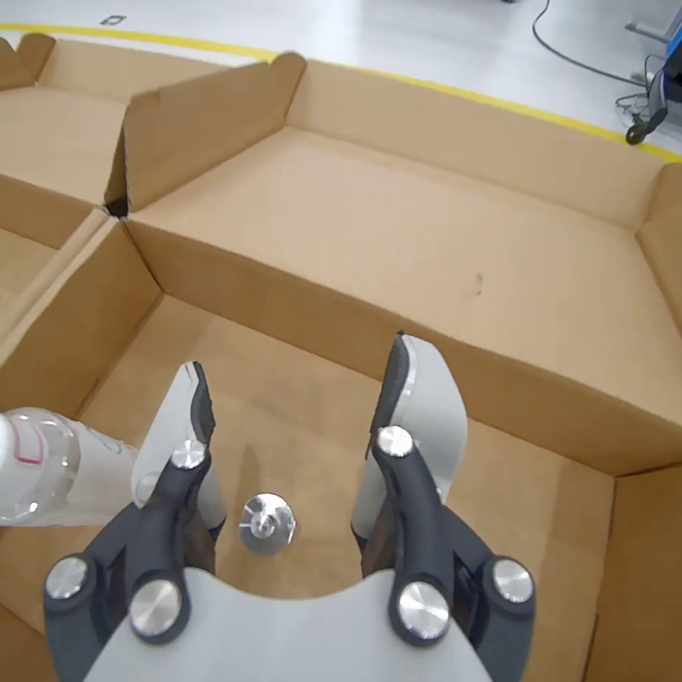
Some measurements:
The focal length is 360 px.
Planning a pinch grasp on the metal disc: how wide is it in cm?
roughly 2.3 centimetres
